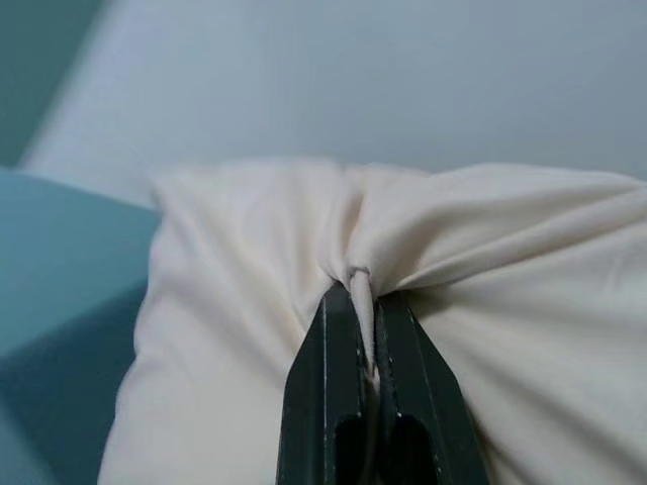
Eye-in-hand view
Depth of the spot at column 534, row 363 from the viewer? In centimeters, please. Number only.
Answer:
9.1
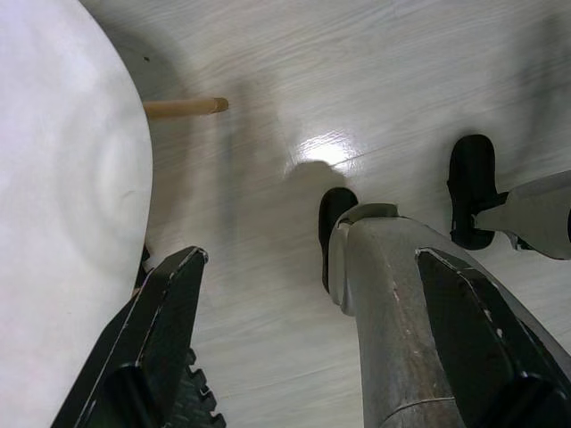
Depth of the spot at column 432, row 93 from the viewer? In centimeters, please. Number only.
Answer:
61.9
